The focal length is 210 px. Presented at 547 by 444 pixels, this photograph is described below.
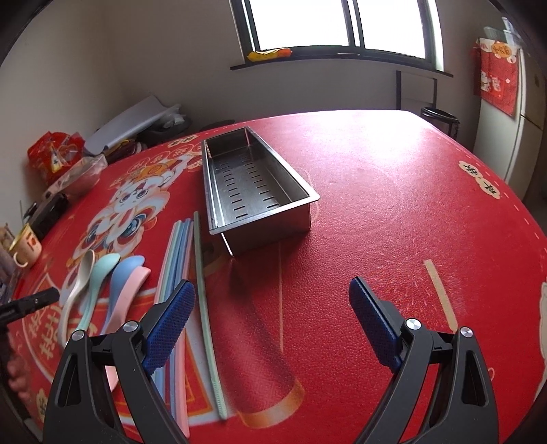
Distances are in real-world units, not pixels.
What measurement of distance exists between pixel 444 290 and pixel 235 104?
133.5 cm

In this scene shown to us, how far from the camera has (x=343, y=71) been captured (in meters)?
0.962

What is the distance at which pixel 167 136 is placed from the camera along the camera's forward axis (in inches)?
37.95

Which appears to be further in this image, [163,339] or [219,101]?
[219,101]

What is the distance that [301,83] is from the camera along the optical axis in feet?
3.404

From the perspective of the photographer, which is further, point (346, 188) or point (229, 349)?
point (346, 188)

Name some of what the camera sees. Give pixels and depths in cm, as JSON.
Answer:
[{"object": "chopsticks", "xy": [186, 261], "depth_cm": 20.0}, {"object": "tray", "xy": [252, 184], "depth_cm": 28.9}]

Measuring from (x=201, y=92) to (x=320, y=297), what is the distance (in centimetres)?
135.2

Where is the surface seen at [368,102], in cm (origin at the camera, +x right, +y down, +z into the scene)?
(63.6, -79.7, 107.9)

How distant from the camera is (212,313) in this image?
0.159 m

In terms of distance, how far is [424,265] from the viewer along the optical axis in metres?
0.150

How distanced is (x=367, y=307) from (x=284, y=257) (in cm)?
10.6

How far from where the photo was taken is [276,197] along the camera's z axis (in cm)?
25.6

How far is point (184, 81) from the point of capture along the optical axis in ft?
3.297

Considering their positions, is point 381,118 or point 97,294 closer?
point 97,294

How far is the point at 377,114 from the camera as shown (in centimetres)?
47.2

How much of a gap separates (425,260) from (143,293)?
0.906 feet

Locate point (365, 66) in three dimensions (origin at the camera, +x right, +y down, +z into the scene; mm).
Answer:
(589, -989, 916)
